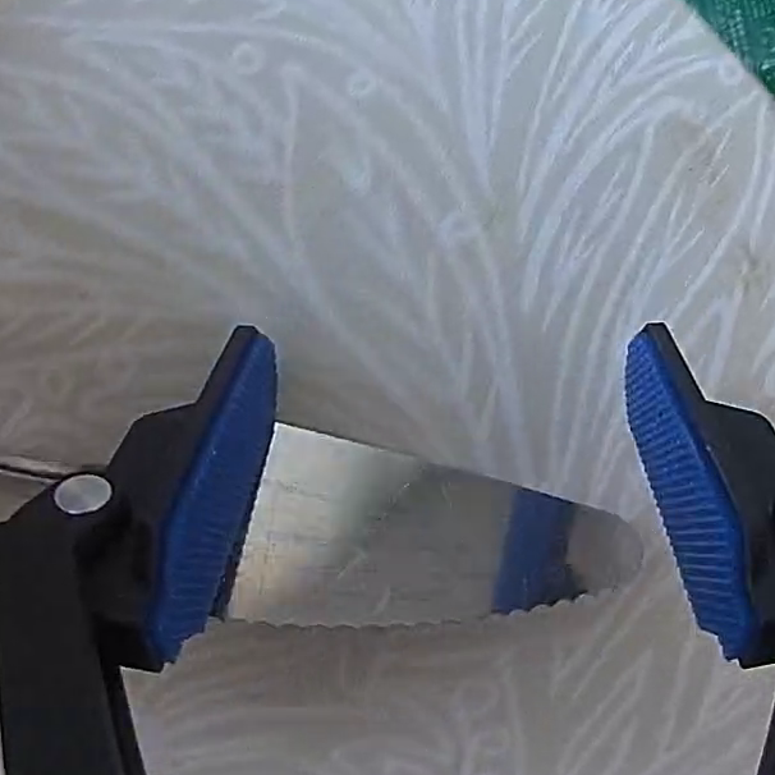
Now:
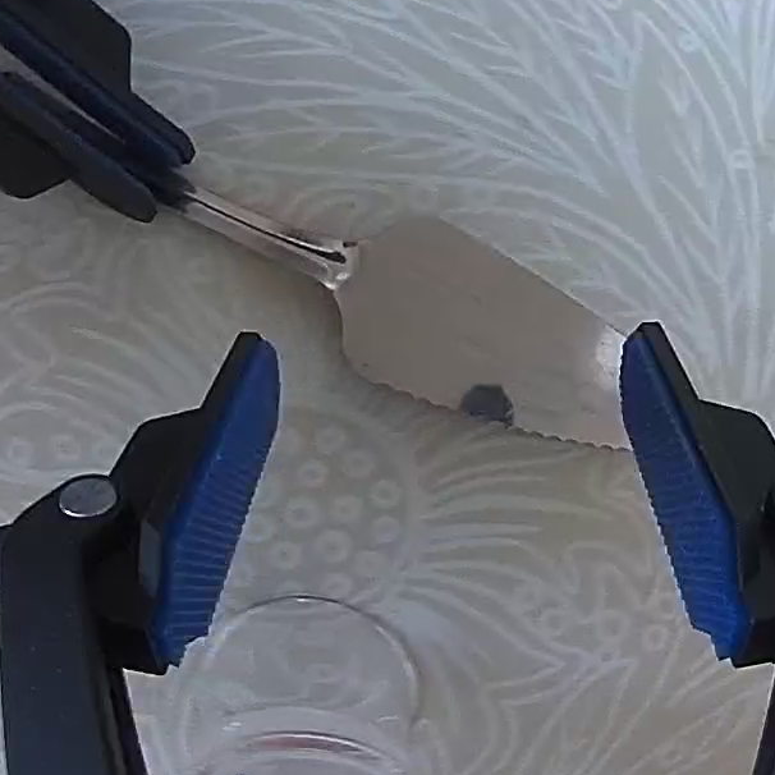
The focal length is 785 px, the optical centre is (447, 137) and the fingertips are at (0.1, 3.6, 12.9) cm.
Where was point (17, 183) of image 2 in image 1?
out of view
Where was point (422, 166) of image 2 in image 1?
[50, 346]
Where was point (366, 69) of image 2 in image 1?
out of view
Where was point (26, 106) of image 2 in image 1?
out of view
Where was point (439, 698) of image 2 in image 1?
out of view
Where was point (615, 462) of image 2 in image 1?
[366, 645]
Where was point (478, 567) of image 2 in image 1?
out of view
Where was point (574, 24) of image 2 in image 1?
[203, 110]
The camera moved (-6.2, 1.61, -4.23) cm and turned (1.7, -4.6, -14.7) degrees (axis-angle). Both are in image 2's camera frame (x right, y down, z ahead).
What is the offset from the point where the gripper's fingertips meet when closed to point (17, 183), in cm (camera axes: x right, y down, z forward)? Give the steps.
In image 1: out of view, so can't triangulate
Depth by eye: about 12.6 cm
Right of the camera: about -7.8 cm
Down from the camera: about 0.8 cm
From the fingertips = (right, down, depth) - fingertips = (-7.8, 0.8, 12.6) - (0.1, 3.6, 12.9) = (-7.9, -2.8, -0.3) cm
If I closed now, would that point be between the fingertips? no
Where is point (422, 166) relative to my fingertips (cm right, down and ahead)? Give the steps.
In image 1: (50, 346)
Lens distortion: too large to triangulate
Depth by eye: about 16.7 cm
Right of the camera = (x - centre x) * depth / focal length = (422 - 447) * 16.7 / 785 = -0.5 cm
Down from the camera = (y - centre y) * depth / focal length = (166 - 137) * 16.7 / 785 = 0.6 cm
From the fingertips = (right, down, depth) - fingertips = (-0.5, 0.6, 16.7) - (0.1, 3.6, 12.9) = (-0.6, -3.0, 3.8) cm
If I closed now, would that point be between the fingertips? no
